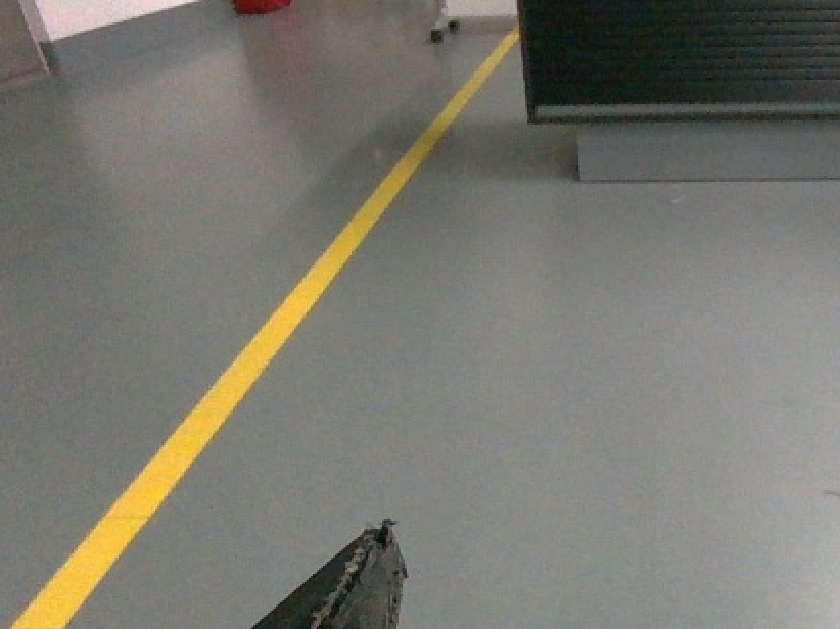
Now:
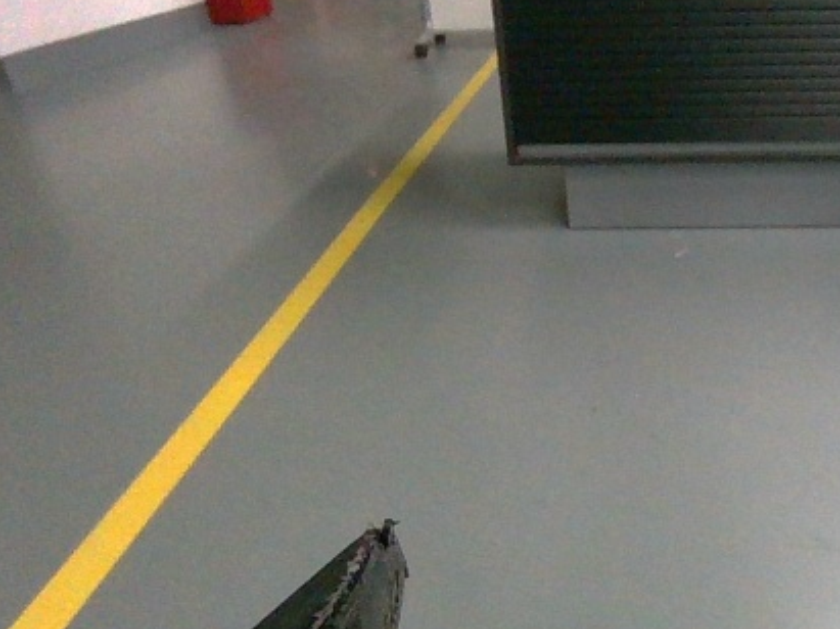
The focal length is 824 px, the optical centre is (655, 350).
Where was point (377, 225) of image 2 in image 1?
[409, 182]
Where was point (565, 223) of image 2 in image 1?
[576, 177]
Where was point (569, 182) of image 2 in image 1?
[580, 141]
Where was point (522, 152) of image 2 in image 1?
[540, 112]
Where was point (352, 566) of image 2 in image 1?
on the gripper
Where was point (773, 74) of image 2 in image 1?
[761, 42]
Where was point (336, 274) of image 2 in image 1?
[377, 221]
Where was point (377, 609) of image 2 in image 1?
on the gripper
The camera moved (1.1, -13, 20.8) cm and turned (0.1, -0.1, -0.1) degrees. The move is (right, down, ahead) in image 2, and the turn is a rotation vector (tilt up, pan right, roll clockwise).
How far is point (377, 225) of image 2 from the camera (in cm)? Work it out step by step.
Match in image 1: (409, 182)
Lens distortion: small
Without the rotation = (409, 182) rotated by (-0.1, 0.1, 0.1) degrees = (411, 183)
Disparity in y = 183 − 225 = -42 px
Pixels from centre = 183 − 350 = -167 px
Depth = (focal length × move down − pixels from centre × move ahead) / disparity = (824 × (-13) − (-167) × 20.8) / (-42) = (-10712 − (-3473.6)) / (-42) = -7238.4 / (-42) = 172.3 cm
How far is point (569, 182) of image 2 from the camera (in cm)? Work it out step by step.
Match in image 1: (580, 141)
Lens distortion: small
Without the rotation = (580, 141) rotated by (-0.1, 0.1, 0.1) degrees = (582, 142)
Disparity in y = 142 − 182 = -40 px
Pixels from centre = 142 − 350 = -208 px
Depth = (focal length × move down − pixels from centre × move ahead) / disparity = (824 × (-13) − (-208) × 20.8) / (-40) = (-10712 − (-4326.4)) / (-40) = -6385.6 / (-40) = 159.6 cm
